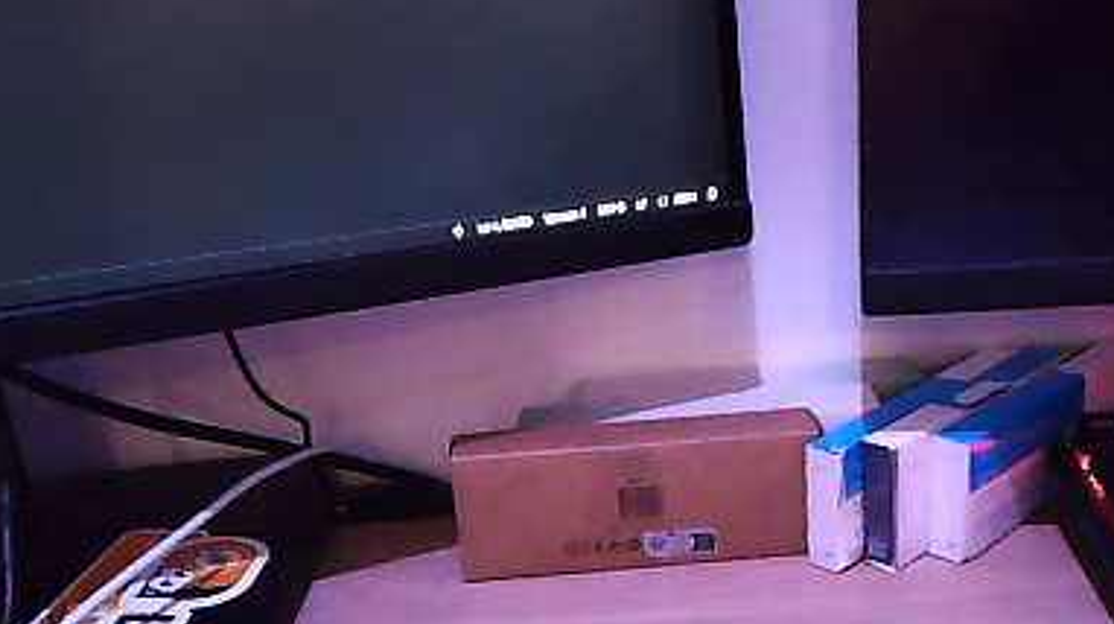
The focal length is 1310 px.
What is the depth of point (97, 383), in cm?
57.2
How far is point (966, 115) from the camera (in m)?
0.436
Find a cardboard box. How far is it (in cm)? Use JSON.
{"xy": [680, 488], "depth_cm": 51.6}
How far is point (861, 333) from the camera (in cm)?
55.8
